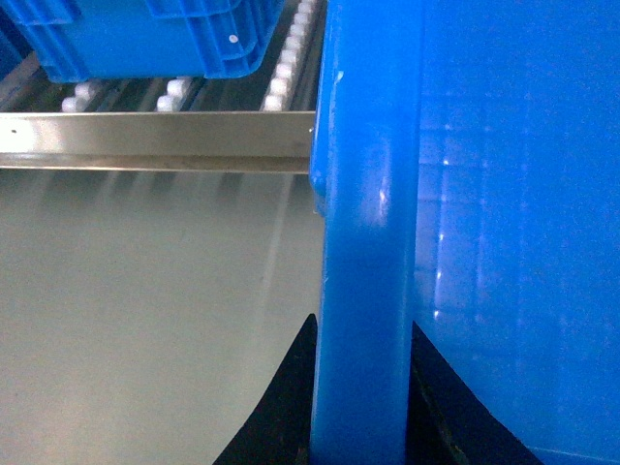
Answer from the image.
**Compute the depth of the spot at (x=146, y=18) in camera coordinates.
(A) 49 cm
(B) 26 cm
(C) 92 cm**
A

**Which of the spot at (x=414, y=381) and the spot at (x=548, y=198) is at the front, depth-wise?
(A) the spot at (x=414, y=381)
(B) the spot at (x=548, y=198)**
A

**Checking: how far is the spot at (x=567, y=38) from my camera right now?
(A) 12 cm
(B) 42 cm
(C) 23 cm
(D) 79 cm**
C

**Could you tell me how far apart the spot at (x=146, y=18) and the spot at (x=548, y=198) really are?
(A) 115 cm
(B) 76 cm
(C) 51 cm
(D) 174 cm**
C

**If I'm looking through this camera, how far away is the spot at (x=356, y=240)?
(A) 29 cm
(B) 7 cm
(C) 3 cm
(D) 14 cm**
B

**What distance separates the spot at (x=444, y=381) from the camera?
(A) 2 cm
(B) 4 cm
(C) 7 cm
(D) 14 cm**
C

**The spot at (x=434, y=432) is how far from the camera?
(A) 36 cm
(B) 7 cm
(C) 12 cm
(D) 21 cm**
B

**Please determine how far apart the spot at (x=434, y=432) and the spot at (x=356, y=240) are.
(A) 6 cm
(B) 4 cm**
B

